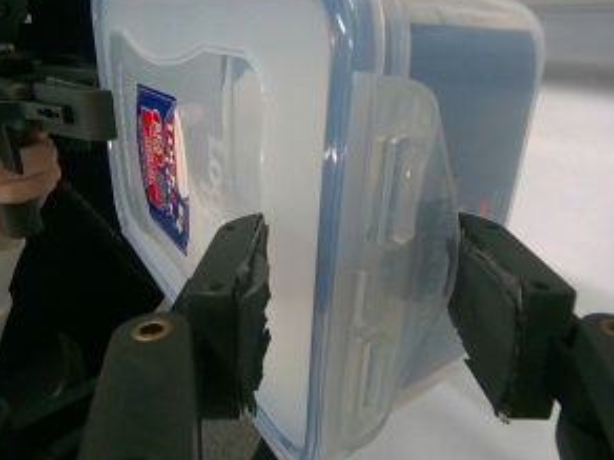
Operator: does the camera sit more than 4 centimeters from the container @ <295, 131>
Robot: Yes.
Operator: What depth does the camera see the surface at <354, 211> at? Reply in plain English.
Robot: 8.0 centimeters.
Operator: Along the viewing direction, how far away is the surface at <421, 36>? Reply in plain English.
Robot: Approximately 8.2 centimeters.
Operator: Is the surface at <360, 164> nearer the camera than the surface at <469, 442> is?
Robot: Yes.
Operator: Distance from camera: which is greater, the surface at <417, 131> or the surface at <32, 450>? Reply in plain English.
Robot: the surface at <417, 131>
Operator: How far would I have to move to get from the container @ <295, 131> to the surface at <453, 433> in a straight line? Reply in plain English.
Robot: The distance is about 14.0 centimeters.
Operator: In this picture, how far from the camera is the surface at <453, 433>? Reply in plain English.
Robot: It's about 17.3 centimeters away.
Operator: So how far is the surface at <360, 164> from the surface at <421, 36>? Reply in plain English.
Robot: About 2.7 centimeters, straight-line.
